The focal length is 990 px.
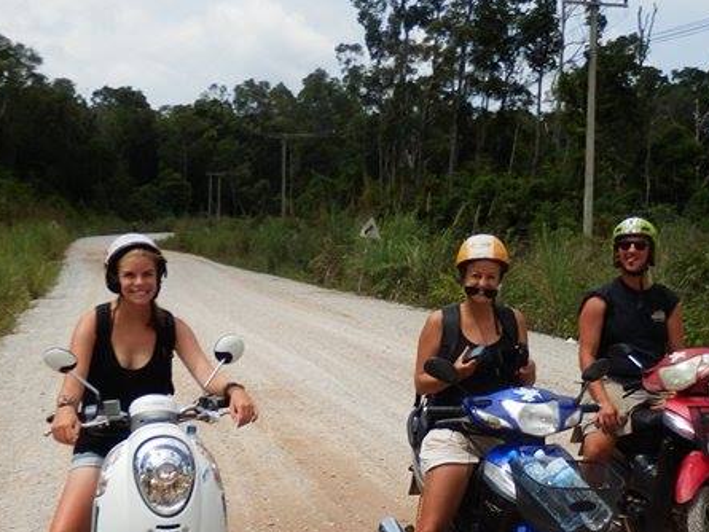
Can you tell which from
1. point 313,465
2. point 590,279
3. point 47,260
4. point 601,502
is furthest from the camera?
point 47,260

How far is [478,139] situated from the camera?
4523 cm

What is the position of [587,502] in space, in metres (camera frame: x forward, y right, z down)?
(3.28, 0.78, 0.80)

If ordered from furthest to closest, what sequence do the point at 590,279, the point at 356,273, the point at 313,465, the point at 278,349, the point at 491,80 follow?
the point at 491,80 > the point at 356,273 > the point at 590,279 > the point at 278,349 > the point at 313,465

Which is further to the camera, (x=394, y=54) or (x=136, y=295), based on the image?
(x=394, y=54)

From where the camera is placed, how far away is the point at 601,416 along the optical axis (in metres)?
4.44

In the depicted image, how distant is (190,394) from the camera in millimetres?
8845

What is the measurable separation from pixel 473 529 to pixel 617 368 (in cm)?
151

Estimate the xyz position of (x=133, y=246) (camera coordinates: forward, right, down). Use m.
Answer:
(3.87, -0.85, -0.07)

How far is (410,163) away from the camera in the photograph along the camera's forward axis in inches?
1830

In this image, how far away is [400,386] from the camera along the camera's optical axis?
9.63 metres

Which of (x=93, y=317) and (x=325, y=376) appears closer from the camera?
(x=93, y=317)

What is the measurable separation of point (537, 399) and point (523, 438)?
183 mm

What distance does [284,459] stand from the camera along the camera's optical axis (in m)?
6.87

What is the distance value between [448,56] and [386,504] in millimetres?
39115

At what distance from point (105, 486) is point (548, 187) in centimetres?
3232

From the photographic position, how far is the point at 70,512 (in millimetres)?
3535

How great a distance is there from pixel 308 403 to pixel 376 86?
3949cm

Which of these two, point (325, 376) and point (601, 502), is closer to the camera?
point (601, 502)

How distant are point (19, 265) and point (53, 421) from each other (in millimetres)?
18889

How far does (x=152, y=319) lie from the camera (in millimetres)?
4015

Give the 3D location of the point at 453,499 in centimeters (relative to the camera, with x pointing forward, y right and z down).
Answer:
(371, 38, 88)

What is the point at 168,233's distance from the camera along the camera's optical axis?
6678cm
